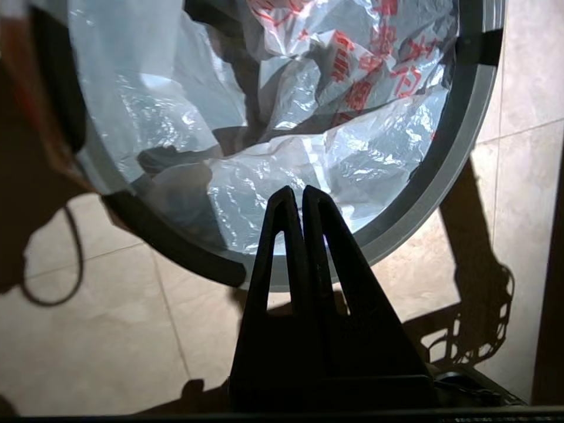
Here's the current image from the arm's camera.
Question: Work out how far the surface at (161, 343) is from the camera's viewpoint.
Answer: Approx. 528 millimetres.

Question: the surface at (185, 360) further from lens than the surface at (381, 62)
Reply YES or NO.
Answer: YES.

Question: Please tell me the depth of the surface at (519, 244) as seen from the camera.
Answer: Approx. 802 millimetres.

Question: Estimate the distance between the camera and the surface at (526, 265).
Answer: Approx. 833 millimetres.

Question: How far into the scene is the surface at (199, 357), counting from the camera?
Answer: Approx. 561 millimetres.

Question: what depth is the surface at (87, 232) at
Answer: Approx. 445 millimetres.

